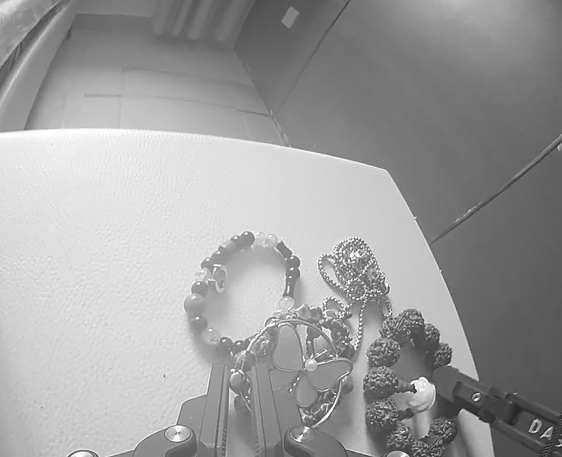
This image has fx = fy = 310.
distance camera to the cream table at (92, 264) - 12.0 centimeters
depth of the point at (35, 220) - 11.7 centimeters
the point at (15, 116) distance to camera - 43.4 centimeters
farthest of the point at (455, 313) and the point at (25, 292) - the point at (455, 313)
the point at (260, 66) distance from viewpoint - 124.8 centimeters
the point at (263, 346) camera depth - 12.7 centimeters
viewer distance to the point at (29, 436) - 6.6 centimeters
